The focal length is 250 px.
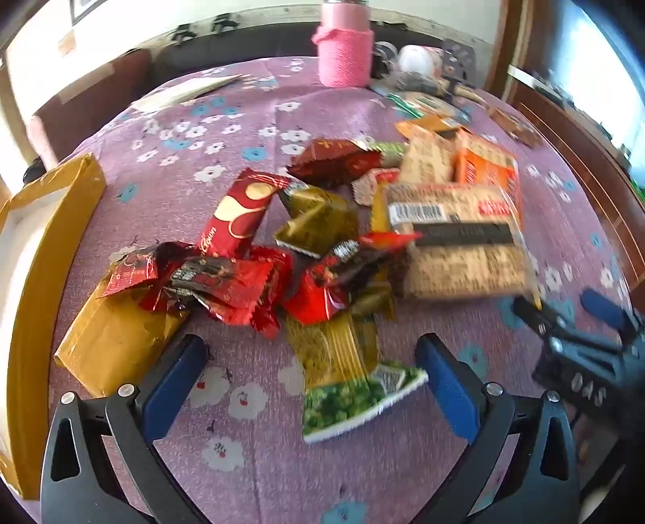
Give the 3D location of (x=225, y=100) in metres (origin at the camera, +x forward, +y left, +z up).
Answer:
(0.168, 0.071, 0.138)

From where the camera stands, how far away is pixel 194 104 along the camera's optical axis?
6.73 inches

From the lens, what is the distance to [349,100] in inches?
6.42

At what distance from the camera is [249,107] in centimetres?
15.8

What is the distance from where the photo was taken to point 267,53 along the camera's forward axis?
0.361 meters

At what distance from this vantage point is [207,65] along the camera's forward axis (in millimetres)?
362

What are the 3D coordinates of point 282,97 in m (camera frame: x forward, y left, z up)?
(0.166, 0.022, 0.134)

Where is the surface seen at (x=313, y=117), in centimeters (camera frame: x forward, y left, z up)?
(14.8, -0.2, 9.9)

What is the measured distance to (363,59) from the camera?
0.750 ft

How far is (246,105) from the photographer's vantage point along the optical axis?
160 mm

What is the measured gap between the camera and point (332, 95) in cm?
16.7

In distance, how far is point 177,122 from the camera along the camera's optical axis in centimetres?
15.5
